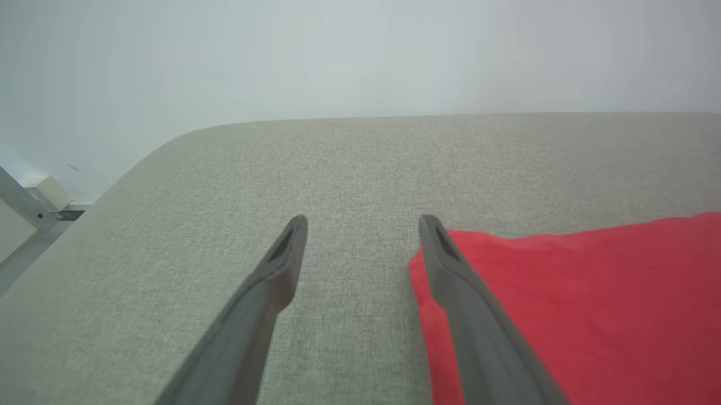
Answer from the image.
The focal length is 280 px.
Looking at the surface at (471, 374) and the surface at (458, 158), what sits nearer the lens is the surface at (471, 374).
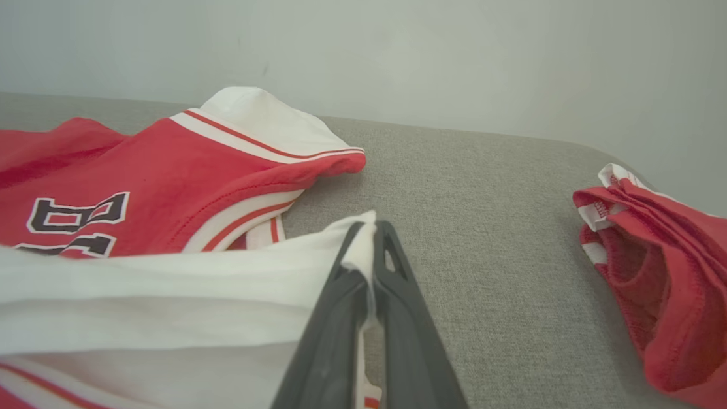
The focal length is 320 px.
Looking at the surface at (108, 232) and the surface at (712, 103), what sits nearer the lens is the surface at (108, 232).
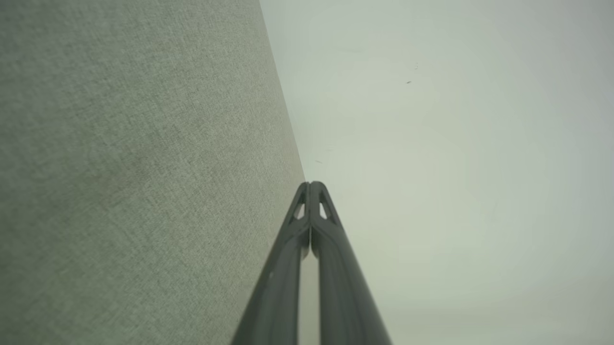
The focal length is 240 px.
Looking at the surface at (341, 84) and the surface at (221, 280), what sits nearer the lens is the surface at (221, 280).
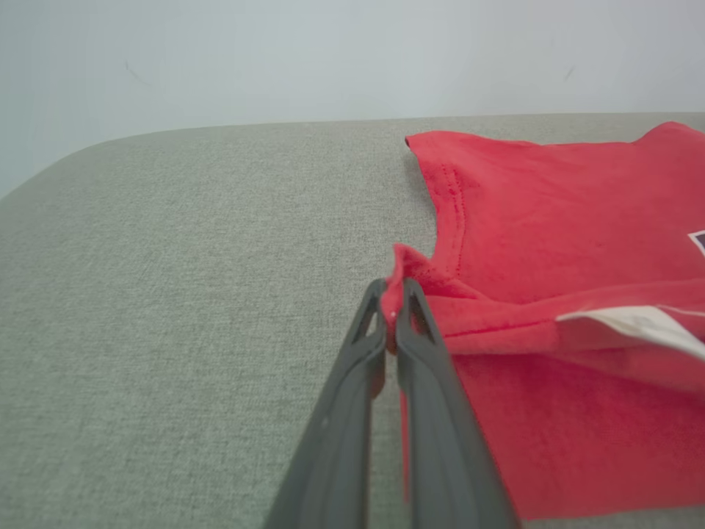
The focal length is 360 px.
Looking at the surface at (95, 213) and the surface at (643, 397), what sits nearer the lens is the surface at (643, 397).
